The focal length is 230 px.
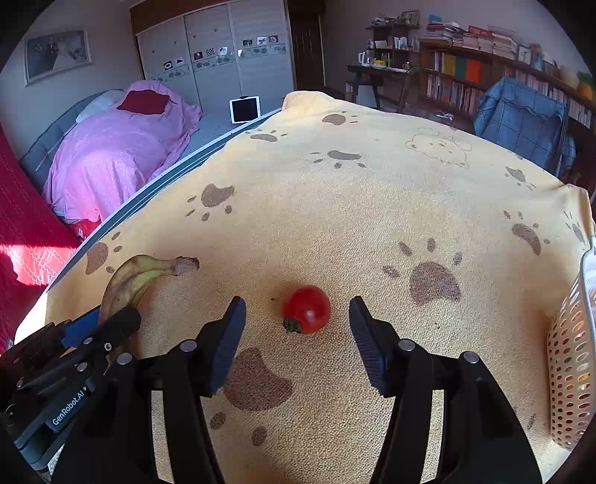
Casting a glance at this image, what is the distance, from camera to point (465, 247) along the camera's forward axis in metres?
0.156

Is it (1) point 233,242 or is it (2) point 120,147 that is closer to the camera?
(1) point 233,242

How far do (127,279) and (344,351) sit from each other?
0.489ft

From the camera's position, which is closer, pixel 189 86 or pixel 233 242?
pixel 233 242

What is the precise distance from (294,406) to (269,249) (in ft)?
0.391

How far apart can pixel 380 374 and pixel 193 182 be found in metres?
0.277

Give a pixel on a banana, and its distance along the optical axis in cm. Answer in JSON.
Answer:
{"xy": [130, 279], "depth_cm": 12.5}

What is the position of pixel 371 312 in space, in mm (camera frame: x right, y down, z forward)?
(50, 45, 139)

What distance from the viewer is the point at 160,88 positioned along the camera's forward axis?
1.498 m

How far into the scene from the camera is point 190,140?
141.6 centimetres

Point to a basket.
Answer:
(570, 350)

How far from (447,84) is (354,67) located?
123.3 cm

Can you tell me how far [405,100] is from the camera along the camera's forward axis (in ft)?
4.977

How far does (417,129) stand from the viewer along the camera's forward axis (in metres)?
0.300

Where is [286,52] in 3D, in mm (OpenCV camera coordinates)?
(-136, -2872, 2548)

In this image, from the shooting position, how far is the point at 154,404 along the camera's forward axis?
0.337 feet

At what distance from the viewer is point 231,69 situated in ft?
8.568

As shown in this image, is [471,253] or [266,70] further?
[266,70]

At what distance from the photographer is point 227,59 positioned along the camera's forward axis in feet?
8.145

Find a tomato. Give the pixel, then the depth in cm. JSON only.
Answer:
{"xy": [306, 309], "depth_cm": 12.3}
